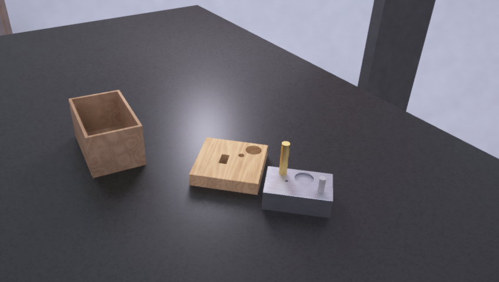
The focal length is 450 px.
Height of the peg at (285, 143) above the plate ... 2 inches
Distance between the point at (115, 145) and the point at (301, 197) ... 12 inches
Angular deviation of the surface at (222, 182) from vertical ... 1°
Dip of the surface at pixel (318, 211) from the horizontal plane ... 90°
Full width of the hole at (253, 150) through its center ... 1 inch
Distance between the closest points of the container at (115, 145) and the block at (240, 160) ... 3 inches
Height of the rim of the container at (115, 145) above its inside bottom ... 3 inches
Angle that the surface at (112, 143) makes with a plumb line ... 0°
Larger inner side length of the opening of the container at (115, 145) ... 5 inches
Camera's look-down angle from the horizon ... 33°
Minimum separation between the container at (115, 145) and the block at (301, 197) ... 8 inches
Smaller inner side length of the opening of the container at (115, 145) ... 3 inches
